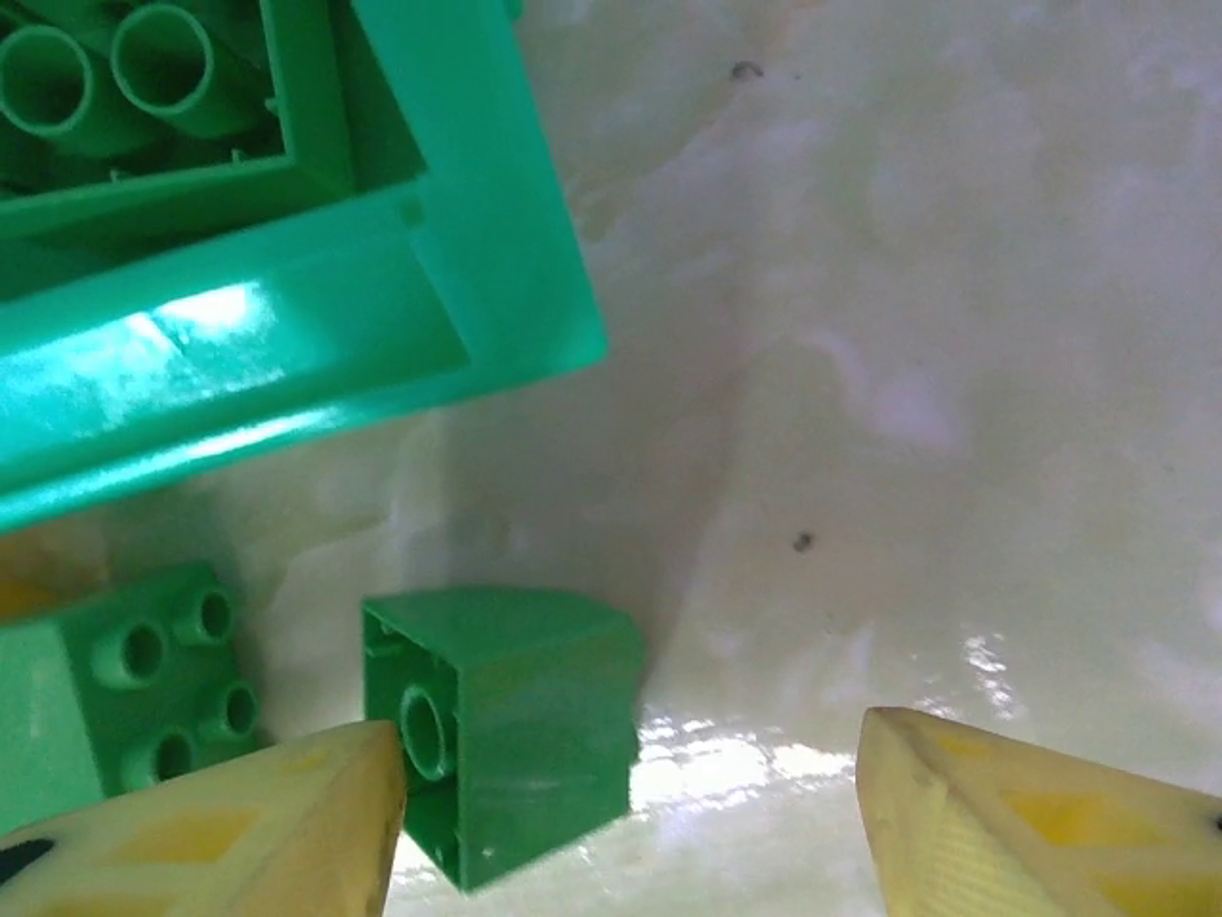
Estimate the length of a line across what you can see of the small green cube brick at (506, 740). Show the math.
True span ≈ 4.0 cm
Edges: (501, 588), (511, 871)
Apparent span = sqrt((511 - 501)^2 + (871 - 588)^2) = 283 px
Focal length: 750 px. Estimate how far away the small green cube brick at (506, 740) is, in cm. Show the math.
Distance from the camera = focal length * true span / apparent span = 750 * 4.0 / 283 = 10.6 cm
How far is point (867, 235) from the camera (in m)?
0.112
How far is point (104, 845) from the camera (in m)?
0.063
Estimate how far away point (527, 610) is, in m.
0.111
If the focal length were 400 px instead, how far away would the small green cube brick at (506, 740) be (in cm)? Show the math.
Distance from the camera = focal length * true span / apparent span = 400 * 4.0 / 283 = 5.7 cm
